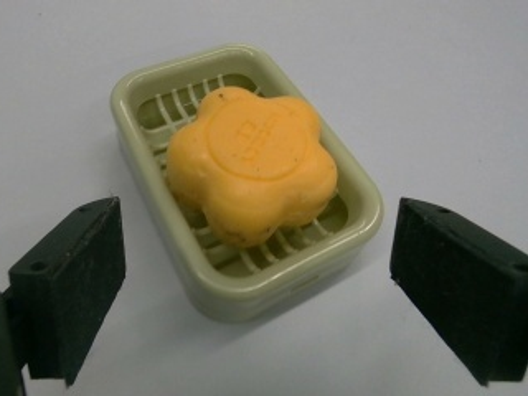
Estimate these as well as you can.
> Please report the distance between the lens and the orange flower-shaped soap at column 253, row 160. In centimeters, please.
13.0 cm.
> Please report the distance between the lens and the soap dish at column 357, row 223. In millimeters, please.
139 mm.
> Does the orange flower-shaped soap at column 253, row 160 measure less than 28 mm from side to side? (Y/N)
N.
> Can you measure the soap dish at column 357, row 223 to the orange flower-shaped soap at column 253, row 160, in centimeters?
4.8 cm.
